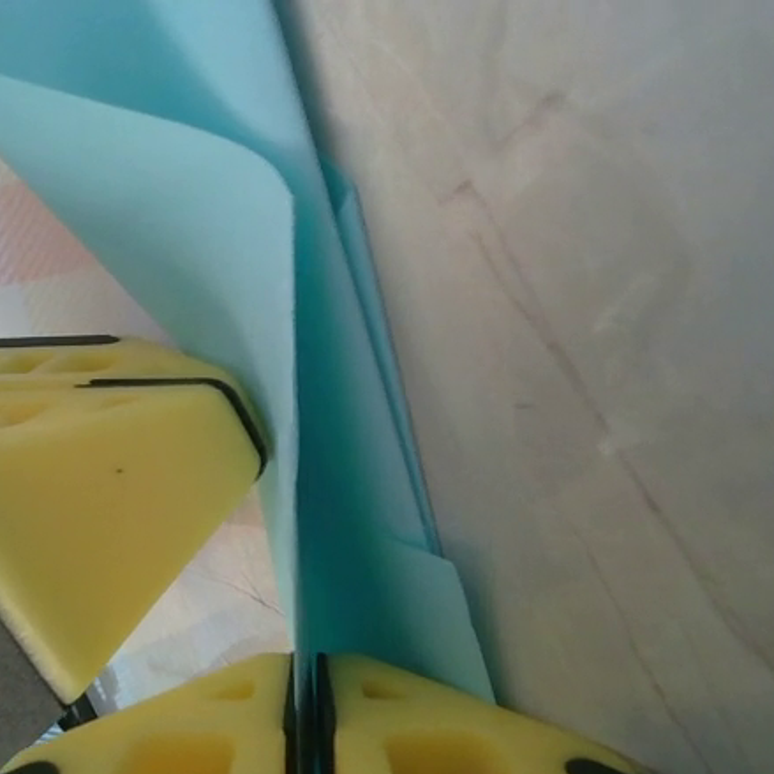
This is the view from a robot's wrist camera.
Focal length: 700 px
How far the fingers are from the sheet near (x=221, y=231)? Tell me briefly. About 0.06 meters.
